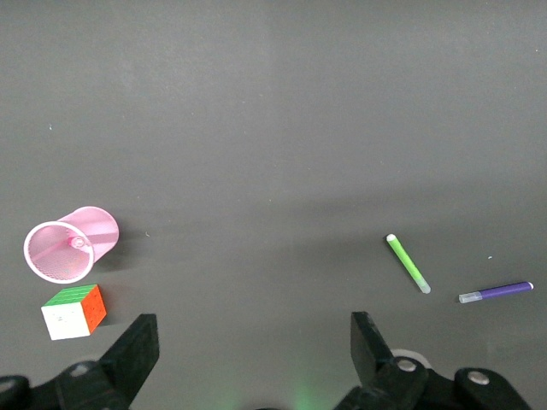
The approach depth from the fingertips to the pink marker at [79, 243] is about 26.8 centimeters.
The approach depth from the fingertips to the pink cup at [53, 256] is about 30.9 centimeters.
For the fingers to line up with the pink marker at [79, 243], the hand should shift 24.8 centimeters left.
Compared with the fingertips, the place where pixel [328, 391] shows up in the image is lower.
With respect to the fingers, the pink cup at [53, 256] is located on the left.
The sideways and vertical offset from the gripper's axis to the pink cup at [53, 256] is 31.3 centimeters left and 3.5 centimeters down.
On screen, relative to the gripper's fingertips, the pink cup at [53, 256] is higher.
